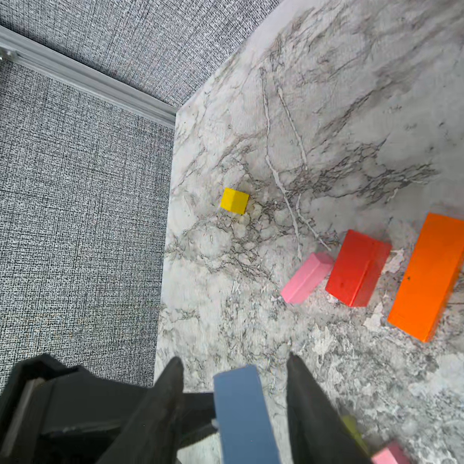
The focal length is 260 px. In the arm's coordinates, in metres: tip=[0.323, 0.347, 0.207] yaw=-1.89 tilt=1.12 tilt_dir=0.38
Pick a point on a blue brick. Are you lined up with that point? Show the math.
Blue brick: pixel (240, 413)
Where the gripper would land if lowered vertically: (424, 342)
Offset right in the image ≈ 0.012 m, after correcting for the viewing angle (in raw pixels, the point is left of the landing spot)
Offset up in the image ≈ -0.008 m
Image right, in the arm's axes = (cos(yaw), sin(yaw)) = (cos(-1.89), sin(-1.89)) = (-0.314, -0.949)
Image up, in the arm's axes = (-sin(yaw), cos(yaw)) = (0.949, -0.314)
Move = offset right × image right + offset up × image up = 0.012 × (-0.314, -0.949) + (-0.008) × (0.949, -0.314) = (-0.011, -0.009) m
Goal = tip + move = (0.323, 0.347) + (-0.011, -0.009) = (0.312, 0.338) m
Length of the move = √((-0.011)² + (-0.009)²) = 0.014 m
Lined up (within 0.02 m)? 0.014 < 0.02, so yes
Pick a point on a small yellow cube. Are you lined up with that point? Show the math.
Small yellow cube: pixel (234, 200)
Where the gripper would land if lowered vertically: (424, 342)
Offset right in the image ≈ -0.217 m
Offset up in the image ≈ 0.174 m
Image right, in the arm's axes = (cos(yaw), sin(yaw)) = (cos(-1.89), sin(-1.89)) = (-0.314, -0.949)
Image up, in the arm's axes = (-sin(yaw), cos(yaw)) = (0.949, -0.314)
Move = offset right × image right + offset up × image up = -0.217 × (-0.314, -0.949) + 0.174 × (0.949, -0.314) = (0.233, 0.151) m
Goal = tip + move = (0.323, 0.347) + (0.233, 0.151) = (0.556, 0.498) m
Length of the move = √(0.233² + 0.151²) = 0.278 m
Lined up (within 0.02 m)? 0.278 ≥ 0.02, so no
